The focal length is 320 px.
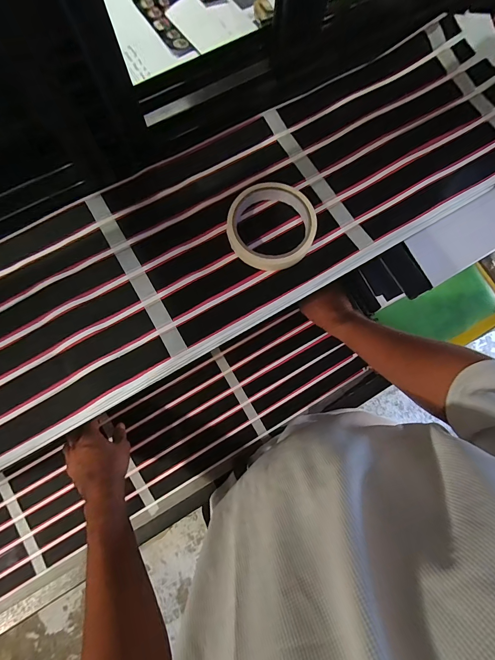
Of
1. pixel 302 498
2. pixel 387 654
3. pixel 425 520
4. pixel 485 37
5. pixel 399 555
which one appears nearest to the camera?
pixel 387 654

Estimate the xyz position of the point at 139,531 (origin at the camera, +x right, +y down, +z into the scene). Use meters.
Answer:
(-0.207, 0.386, 0.611)

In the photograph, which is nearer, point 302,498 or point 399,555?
point 399,555

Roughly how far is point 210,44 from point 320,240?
0.987ft

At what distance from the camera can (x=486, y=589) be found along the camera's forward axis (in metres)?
0.17

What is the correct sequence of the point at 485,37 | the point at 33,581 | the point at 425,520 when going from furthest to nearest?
1. the point at 33,581
2. the point at 485,37
3. the point at 425,520

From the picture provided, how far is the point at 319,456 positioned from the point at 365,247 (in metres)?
0.23

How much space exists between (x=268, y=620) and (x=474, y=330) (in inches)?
23.84

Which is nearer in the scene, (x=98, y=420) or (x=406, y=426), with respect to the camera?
(x=406, y=426)

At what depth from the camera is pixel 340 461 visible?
0.31m

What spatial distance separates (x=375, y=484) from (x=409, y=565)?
0.232 ft

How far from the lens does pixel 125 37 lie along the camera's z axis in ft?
1.36

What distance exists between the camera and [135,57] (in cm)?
40.9

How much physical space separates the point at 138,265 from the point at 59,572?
619mm

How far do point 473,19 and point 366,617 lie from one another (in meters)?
0.62

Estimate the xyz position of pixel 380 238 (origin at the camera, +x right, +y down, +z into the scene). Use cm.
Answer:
(14.5, -10.0, 34.7)

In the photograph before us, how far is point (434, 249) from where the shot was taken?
0.41m

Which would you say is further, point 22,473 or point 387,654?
point 22,473

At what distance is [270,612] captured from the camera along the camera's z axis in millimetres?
228

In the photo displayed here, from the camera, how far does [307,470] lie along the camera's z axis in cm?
32.2

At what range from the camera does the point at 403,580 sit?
0.20m

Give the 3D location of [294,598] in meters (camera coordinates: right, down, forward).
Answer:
(0.033, 0.192, 0.227)

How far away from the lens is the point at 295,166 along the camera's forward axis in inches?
14.58
